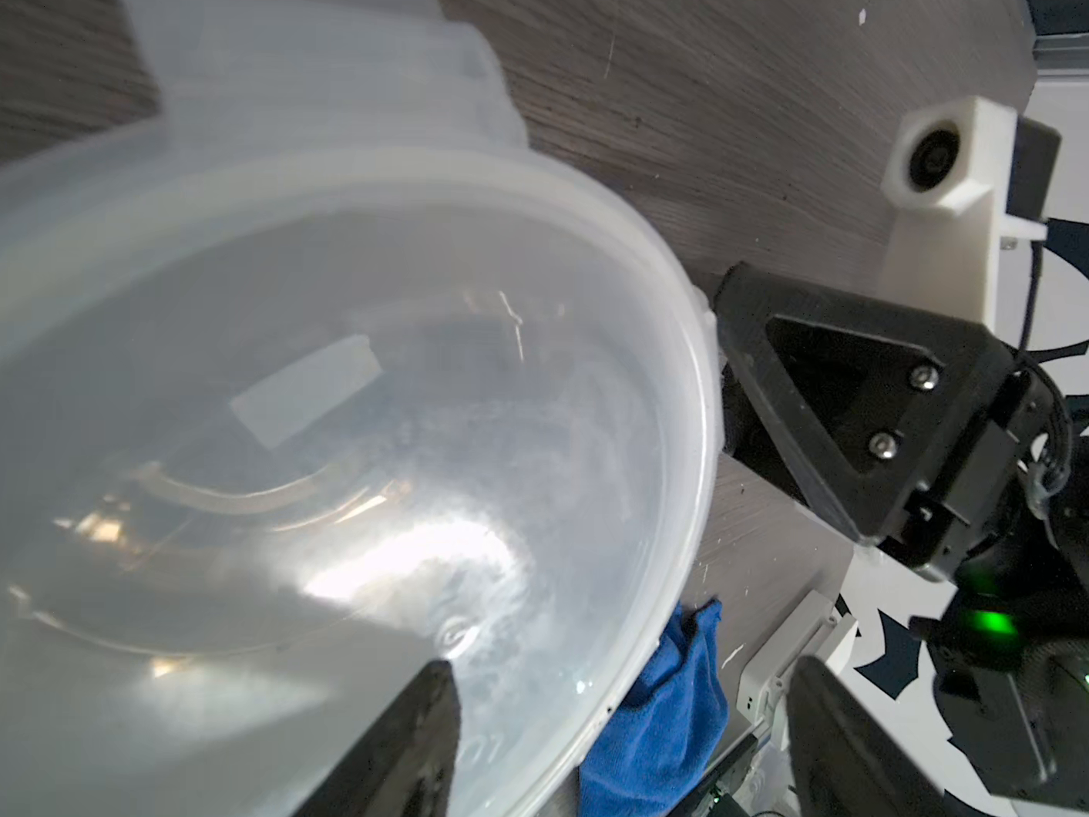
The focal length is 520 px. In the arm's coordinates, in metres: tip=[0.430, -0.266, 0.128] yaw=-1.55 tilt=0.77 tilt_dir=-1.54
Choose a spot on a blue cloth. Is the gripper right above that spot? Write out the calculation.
Blue cloth: at (659, 735)
Going straight down, the gripper lands at: (378, 453)
Error right in the picture ≈ 0.111 m
Error up in the picture ≈ -0.224 m
Picture right, in the arm's axes = (cos(yaw), sin(yaw)) = (cos(-1.55), sin(-1.55)) = (0.021, -1.000)
Picture up, in the arm's axes = (-sin(yaw), cos(yaw)) = (1.000, 0.021)
Move = error right · picture right + error up · picture up = 0.111 · (0.021, -1.000) + (-0.224) · (1.000, 0.021) = (-0.222, -0.116) m
Goal = tip + move = (0.430, -0.266) + (-0.222, -0.116) = (0.208, -0.382) m
Distance to move = √((-0.222)² + (-0.116)²) = 0.250 m
Lined up (within 0.02 m)? 0.250 ≥ 0.02, so no
